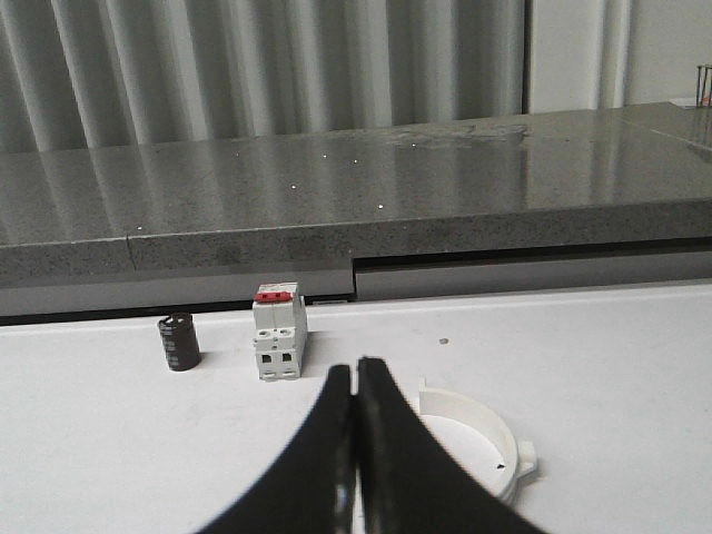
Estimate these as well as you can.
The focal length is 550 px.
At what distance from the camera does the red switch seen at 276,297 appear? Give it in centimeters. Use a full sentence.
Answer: From the viewpoint of this photo, the red switch seen at 276,297 is 47.4 centimeters away.
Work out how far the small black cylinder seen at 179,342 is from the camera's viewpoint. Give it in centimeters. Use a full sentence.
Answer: From where the picture was taken, the small black cylinder seen at 179,342 is about 49.8 centimeters away.
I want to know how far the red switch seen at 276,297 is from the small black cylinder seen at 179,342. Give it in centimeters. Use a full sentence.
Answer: The segment joining the red switch seen at 276,297 and the small black cylinder seen at 179,342 has a length of 10.3 centimeters.
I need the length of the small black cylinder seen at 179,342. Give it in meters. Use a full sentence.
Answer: The estimated length of the small black cylinder seen at 179,342 is 0.054 meters.
